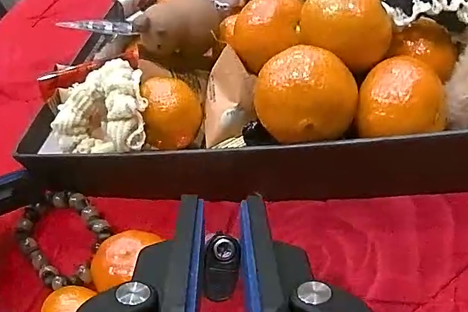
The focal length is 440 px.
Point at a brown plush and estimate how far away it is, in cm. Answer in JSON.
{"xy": [179, 27], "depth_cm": 22.2}
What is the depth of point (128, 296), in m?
0.08
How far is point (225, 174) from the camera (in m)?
0.19
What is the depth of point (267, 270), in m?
0.09
